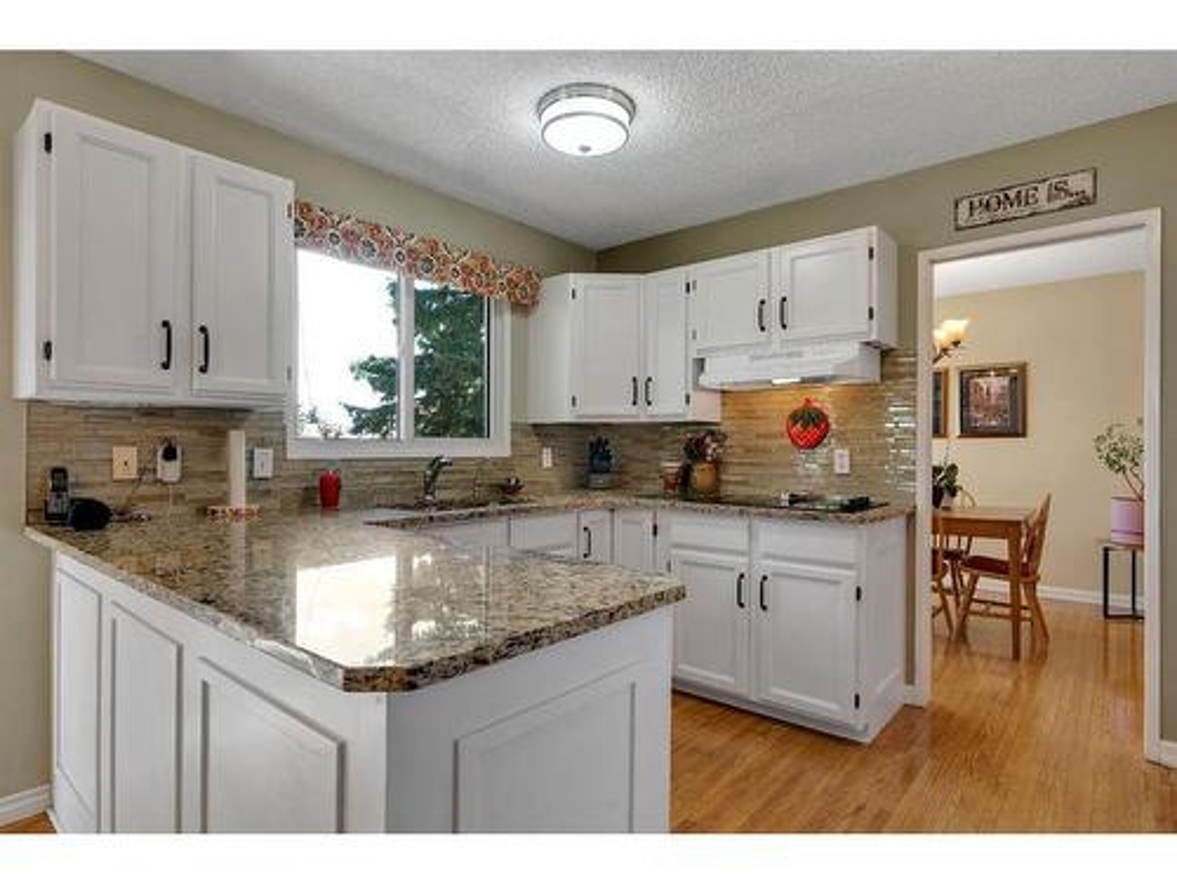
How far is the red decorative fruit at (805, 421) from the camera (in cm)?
339.8
